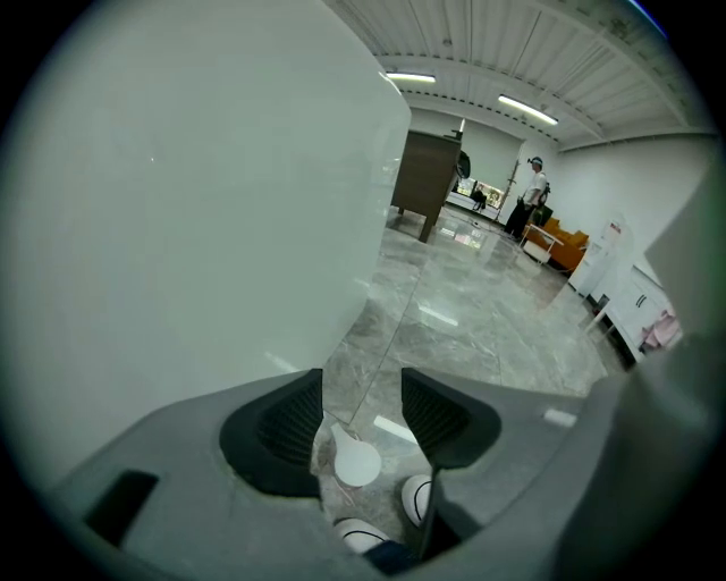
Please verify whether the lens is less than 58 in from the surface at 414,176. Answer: yes
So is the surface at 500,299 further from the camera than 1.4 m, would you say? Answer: no
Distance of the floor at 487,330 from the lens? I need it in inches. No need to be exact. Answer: 25 in from the camera.
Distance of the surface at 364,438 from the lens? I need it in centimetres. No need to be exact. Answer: It's 30 cm away.
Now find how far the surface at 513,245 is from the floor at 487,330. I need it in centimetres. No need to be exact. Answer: About 276 cm.
